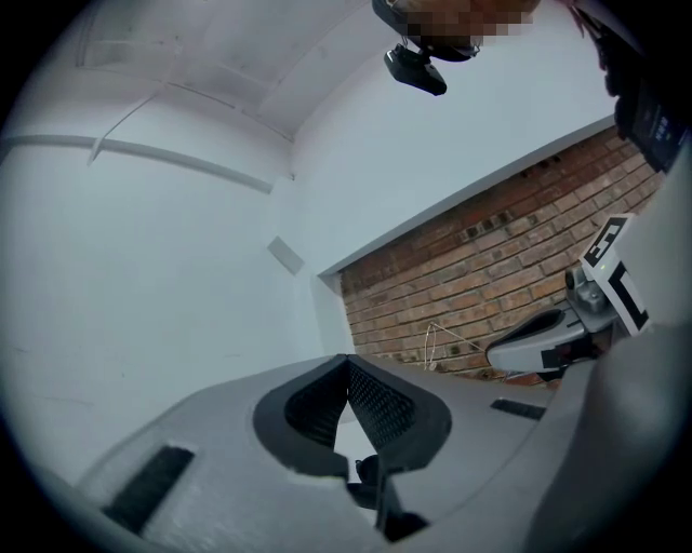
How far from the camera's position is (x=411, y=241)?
2.300 ft

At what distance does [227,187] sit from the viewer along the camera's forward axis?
0.83 metres

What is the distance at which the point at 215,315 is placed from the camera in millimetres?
585

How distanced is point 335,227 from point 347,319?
514 millimetres

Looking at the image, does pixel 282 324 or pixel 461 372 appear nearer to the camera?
pixel 461 372

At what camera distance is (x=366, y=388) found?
8.0 centimetres

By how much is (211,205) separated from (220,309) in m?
0.59

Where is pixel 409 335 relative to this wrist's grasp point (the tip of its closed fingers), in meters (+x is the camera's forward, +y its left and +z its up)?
(0.555, -0.274, -0.207)

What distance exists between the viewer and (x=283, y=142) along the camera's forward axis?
133.7 centimetres

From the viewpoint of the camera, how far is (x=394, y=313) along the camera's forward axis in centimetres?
72.7

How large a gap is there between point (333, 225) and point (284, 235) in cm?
27.7

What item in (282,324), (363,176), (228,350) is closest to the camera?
(228,350)

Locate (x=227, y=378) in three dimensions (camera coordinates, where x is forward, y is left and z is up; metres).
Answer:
(0.515, 0.479, -0.419)

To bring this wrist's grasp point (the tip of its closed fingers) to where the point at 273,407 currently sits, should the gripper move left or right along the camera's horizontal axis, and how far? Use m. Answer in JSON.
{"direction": "left", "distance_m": 0.035}

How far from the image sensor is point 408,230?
648mm

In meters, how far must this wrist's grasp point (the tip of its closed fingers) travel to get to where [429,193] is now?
0.61

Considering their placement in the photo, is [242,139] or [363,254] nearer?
[363,254]

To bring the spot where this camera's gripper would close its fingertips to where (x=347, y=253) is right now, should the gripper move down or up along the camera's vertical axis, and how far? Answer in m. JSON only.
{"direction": "up", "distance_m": 0.161}

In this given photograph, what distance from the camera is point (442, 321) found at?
1.895 feet

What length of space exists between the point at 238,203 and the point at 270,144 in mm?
839

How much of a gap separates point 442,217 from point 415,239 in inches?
5.88

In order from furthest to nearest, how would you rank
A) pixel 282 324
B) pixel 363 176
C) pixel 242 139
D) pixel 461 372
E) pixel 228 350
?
pixel 242 139
pixel 282 324
pixel 363 176
pixel 228 350
pixel 461 372

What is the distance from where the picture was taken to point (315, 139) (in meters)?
1.11

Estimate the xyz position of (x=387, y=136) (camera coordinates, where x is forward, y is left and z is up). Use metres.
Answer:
(0.645, -0.210, 0.690)

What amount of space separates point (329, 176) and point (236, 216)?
607mm

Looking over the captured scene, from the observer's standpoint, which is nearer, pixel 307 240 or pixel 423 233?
pixel 423 233

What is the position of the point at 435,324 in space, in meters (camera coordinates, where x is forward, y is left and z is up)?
(0.597, -0.364, -0.196)
